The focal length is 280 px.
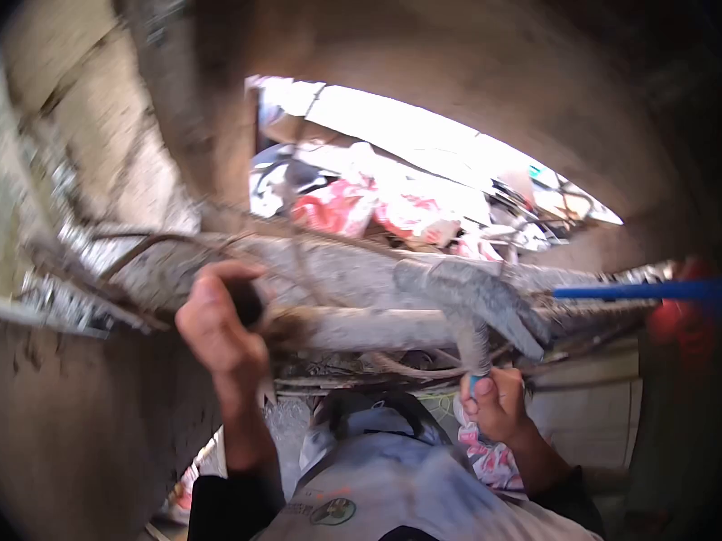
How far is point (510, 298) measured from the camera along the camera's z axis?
15.8 centimetres

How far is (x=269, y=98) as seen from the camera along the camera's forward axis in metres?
1.082

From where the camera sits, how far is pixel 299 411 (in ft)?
4.986

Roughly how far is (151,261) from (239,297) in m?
0.194

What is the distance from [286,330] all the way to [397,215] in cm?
82.5

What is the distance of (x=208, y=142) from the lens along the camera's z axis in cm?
21.2

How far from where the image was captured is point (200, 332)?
0.539 ft

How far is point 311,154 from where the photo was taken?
3.859ft

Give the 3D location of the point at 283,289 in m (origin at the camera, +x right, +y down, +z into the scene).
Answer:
(-0.089, 0.022, 0.311)

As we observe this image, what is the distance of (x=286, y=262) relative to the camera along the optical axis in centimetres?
31.6

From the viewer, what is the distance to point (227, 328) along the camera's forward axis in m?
0.163

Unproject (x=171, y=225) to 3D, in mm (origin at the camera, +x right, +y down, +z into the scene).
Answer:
(-412, -100, 498)

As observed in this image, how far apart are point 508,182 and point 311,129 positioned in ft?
4.385

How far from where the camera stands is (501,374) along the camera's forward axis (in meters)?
0.238

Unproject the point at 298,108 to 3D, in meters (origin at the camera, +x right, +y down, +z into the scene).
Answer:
(-0.303, -0.801, 1.178)
